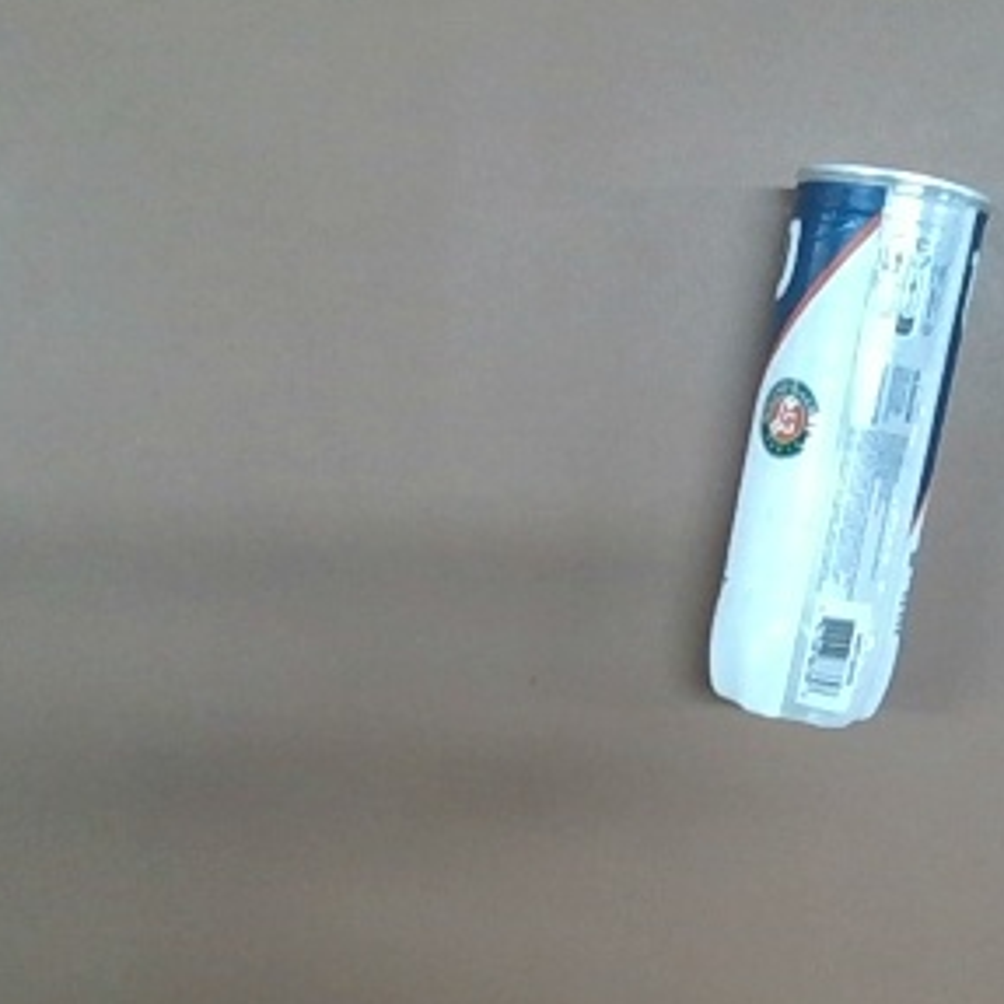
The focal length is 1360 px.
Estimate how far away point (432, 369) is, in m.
0.574
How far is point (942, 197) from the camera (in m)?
0.492
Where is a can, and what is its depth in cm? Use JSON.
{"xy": [886, 243], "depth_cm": 49.3}
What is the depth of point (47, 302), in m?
0.571
